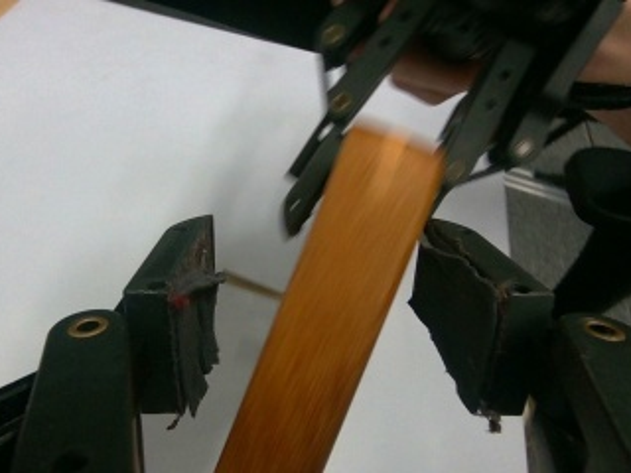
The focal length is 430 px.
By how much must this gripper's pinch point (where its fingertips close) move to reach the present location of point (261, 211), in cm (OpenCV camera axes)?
(-4.1, -2.6, 21.1)

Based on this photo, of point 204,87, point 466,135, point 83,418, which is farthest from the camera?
point 204,87

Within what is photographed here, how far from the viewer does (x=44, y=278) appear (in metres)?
0.261

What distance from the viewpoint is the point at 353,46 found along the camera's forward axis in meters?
0.154

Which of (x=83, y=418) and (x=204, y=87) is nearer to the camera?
(x=83, y=418)

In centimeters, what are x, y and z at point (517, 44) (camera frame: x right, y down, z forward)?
(6.5, -6.2, 14.3)

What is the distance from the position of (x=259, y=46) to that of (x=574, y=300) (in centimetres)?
42.0

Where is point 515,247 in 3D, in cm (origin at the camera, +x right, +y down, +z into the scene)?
(52.9, 2.9, 118.7)

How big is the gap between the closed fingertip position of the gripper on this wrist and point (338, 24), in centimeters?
8.9

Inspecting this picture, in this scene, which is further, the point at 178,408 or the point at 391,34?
the point at 391,34

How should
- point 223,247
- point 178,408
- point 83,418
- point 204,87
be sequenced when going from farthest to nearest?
point 204,87
point 223,247
point 178,408
point 83,418

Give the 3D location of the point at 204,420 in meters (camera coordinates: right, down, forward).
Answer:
(-0.063, 0.104, 0.237)

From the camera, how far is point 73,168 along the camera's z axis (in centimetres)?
31.2

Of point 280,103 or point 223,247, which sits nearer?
point 223,247

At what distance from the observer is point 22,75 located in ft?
1.170

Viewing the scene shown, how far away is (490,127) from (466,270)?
0.079m

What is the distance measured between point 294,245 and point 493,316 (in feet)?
0.799

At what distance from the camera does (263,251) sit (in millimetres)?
306

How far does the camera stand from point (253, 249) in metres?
0.306

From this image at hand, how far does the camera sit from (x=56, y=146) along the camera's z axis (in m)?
0.321

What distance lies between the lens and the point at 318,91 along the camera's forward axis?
0.418 metres

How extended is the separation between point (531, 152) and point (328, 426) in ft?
0.355

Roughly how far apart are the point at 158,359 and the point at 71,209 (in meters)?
0.270

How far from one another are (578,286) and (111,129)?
47.0cm

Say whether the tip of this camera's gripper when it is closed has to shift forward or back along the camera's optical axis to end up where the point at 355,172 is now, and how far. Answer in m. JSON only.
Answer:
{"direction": "back", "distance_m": 0.020}

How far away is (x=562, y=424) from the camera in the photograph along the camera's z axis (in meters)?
0.069

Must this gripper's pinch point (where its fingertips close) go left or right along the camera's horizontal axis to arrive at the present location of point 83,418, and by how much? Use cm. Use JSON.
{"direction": "left", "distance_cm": 2.7}
